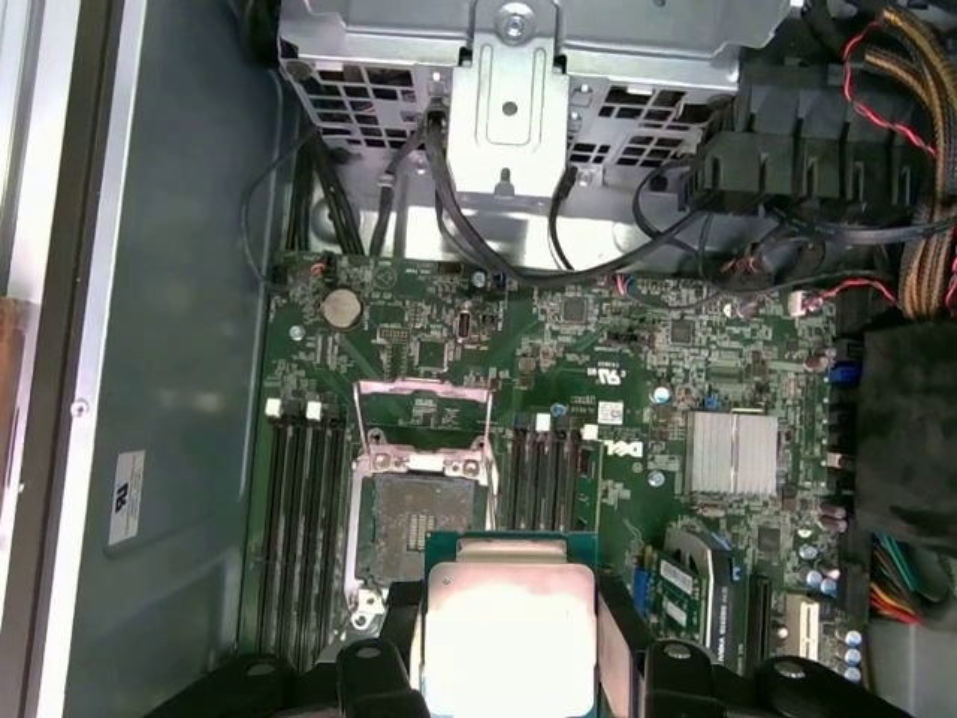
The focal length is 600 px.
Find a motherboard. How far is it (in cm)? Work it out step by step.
Position in the image: (437, 395)
Edge pixels: (255, 459), (826, 471)
Span in pixels = sqrt((826 - 255)^2 + (471 - 459)^2) = 571 px
Real span ≈ 30.0 cm
Distance from the camera = focal length * real span / span in pixels = 600 * 30.0 / 571 = 31.5 cm
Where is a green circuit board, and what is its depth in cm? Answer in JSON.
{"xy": [576, 355], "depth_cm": 31.6}
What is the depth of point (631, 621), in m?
0.128
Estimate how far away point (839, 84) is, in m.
0.243
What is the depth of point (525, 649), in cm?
14.6
